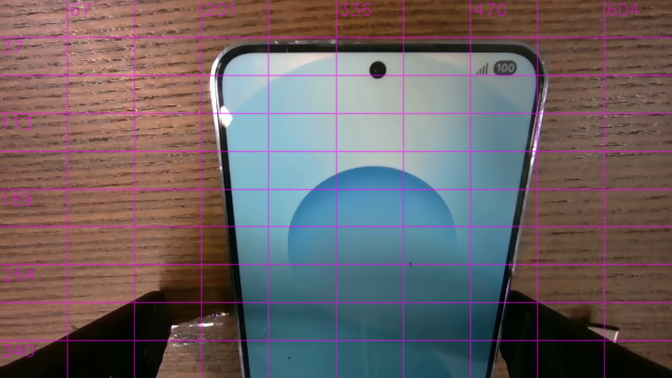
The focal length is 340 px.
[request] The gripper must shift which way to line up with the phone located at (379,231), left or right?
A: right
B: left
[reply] A: right
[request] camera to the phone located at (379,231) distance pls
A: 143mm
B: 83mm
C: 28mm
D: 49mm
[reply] B: 83mm
